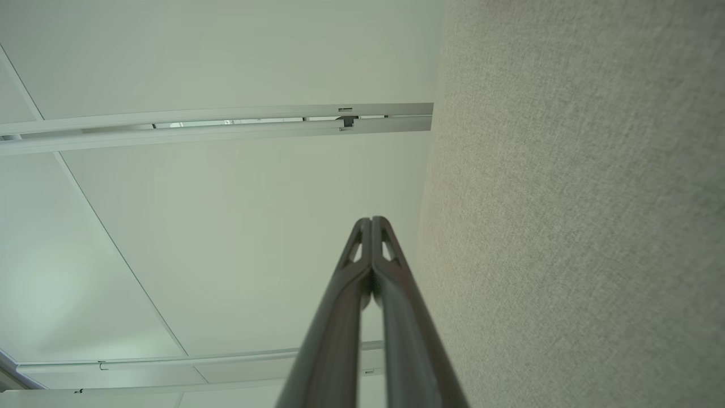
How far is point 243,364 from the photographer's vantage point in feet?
3.555

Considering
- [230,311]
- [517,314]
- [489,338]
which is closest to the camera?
[517,314]

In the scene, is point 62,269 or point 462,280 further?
point 62,269

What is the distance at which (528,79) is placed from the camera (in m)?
0.178

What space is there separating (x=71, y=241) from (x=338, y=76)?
835 mm

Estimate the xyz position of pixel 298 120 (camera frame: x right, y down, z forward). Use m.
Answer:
(-0.145, -0.193, 0.650)

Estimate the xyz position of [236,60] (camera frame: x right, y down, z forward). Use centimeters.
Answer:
(-25.7, -29.8, 57.0)

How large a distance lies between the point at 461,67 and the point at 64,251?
1.060m

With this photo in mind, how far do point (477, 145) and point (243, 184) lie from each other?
61.3 centimetres

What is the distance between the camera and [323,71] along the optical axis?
602 mm

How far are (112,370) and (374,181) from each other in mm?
1252

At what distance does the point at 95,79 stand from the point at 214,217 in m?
0.389

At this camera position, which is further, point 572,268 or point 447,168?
point 447,168

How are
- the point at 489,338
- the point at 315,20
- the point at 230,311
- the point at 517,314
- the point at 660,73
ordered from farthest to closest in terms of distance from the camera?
the point at 230,311 > the point at 315,20 > the point at 489,338 > the point at 517,314 > the point at 660,73

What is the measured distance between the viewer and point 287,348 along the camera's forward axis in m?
1.070

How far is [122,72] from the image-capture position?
1.825 ft

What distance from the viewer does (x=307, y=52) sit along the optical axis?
22.76 inches

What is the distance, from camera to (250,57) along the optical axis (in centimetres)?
57.1

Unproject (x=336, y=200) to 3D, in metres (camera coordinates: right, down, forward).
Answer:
(-0.065, -0.009, 0.765)

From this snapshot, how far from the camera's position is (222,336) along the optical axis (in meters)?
0.989

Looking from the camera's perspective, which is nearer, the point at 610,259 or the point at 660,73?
the point at 660,73

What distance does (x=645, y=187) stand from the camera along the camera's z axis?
0.113m

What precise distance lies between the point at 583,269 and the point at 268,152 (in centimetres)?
65.1
